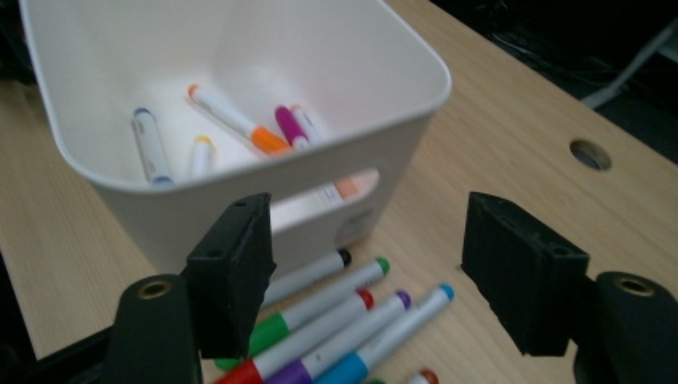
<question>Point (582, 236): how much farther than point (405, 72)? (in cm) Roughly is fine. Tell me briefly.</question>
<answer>Around 11 cm deeper.</answer>
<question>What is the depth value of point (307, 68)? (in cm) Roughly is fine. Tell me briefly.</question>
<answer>Around 33 cm.</answer>
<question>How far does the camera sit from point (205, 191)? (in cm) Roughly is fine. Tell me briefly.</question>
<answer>13 cm.</answer>
